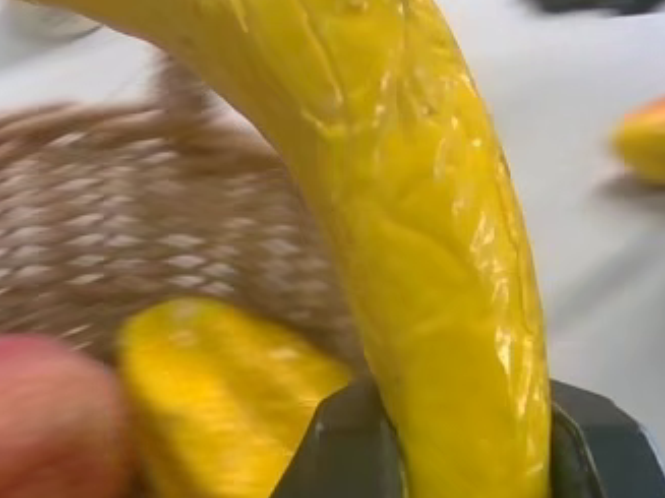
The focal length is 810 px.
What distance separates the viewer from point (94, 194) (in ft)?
0.85

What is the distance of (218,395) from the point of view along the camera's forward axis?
0.23m

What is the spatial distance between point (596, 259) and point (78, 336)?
0.23 meters

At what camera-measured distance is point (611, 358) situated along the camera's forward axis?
1.032ft

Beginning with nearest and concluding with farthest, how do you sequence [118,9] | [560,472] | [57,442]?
1. [560,472]
2. [118,9]
3. [57,442]

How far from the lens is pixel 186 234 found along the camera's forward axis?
265 millimetres

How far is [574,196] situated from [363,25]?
0.34m

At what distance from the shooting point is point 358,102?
0.08 meters

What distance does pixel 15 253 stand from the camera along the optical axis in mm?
256

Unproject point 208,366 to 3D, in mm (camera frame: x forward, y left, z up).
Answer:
(244, 38, -36)

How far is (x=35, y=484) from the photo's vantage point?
0.22m

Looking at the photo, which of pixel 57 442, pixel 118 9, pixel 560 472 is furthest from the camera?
pixel 57 442

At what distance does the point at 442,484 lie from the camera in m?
0.07

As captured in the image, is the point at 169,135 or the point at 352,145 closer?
the point at 352,145

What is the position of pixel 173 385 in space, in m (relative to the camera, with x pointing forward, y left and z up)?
(0.239, 0.047, -0.041)

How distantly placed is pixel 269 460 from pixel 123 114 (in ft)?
0.37

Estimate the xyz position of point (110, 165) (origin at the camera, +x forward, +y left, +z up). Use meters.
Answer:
(0.255, 0.068, 0.025)

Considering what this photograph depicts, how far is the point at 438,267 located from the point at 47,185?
0.669 feet

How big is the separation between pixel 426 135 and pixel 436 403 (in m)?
0.03

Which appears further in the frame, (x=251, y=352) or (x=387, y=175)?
(x=251, y=352)

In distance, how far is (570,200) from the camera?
39.3cm

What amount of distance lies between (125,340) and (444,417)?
0.20 m

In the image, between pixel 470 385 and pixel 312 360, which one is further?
pixel 312 360
